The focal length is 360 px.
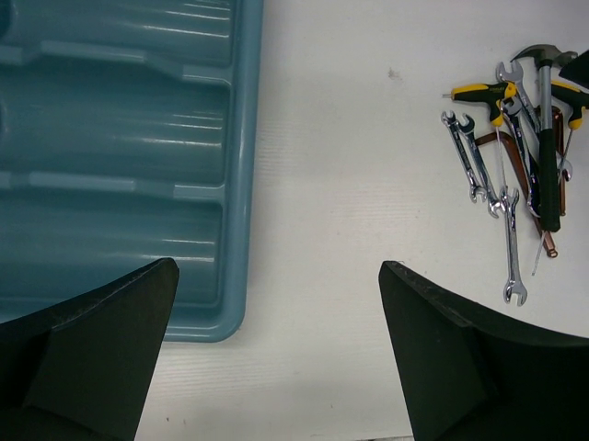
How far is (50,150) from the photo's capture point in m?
0.380

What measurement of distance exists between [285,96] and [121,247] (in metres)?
0.251

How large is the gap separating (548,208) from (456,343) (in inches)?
17.78

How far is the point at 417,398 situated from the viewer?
108 mm

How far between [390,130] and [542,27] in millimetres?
258

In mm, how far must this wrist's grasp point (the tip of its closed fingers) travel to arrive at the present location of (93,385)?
78

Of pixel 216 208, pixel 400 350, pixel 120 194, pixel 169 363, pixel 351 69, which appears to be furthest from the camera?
pixel 351 69

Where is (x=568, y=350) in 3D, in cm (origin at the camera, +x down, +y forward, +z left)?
(1.7, 4.9, -3.8)

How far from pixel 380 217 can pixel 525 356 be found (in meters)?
0.379

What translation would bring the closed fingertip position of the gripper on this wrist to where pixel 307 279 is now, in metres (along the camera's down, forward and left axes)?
(0.045, 0.266, -0.025)

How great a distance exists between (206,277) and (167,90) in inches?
7.92

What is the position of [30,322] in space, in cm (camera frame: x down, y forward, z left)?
(2.2, 8.1, 5.9)

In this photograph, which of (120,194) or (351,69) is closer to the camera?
(120,194)

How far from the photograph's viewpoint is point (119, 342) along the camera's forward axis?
0.102 metres

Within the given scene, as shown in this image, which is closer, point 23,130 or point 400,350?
point 400,350

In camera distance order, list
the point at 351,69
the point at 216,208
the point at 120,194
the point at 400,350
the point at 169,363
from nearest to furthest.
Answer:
the point at 400,350 < the point at 120,194 < the point at 216,208 < the point at 169,363 < the point at 351,69

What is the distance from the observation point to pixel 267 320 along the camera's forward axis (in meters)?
0.408

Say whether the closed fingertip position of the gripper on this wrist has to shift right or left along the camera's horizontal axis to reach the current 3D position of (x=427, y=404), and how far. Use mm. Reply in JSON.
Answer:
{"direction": "right", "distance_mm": 44}

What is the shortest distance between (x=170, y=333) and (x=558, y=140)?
1.687 feet

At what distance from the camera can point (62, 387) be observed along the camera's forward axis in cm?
7.7

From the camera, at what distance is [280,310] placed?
41.0cm

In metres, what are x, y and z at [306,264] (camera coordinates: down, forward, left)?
(0.044, 0.416, -0.018)

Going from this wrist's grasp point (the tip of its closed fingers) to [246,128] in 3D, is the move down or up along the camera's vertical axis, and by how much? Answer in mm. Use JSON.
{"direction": "up", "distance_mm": 105}

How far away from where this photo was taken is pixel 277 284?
411mm

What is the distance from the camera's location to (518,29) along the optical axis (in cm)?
46.4

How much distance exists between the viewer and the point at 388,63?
0.440 m
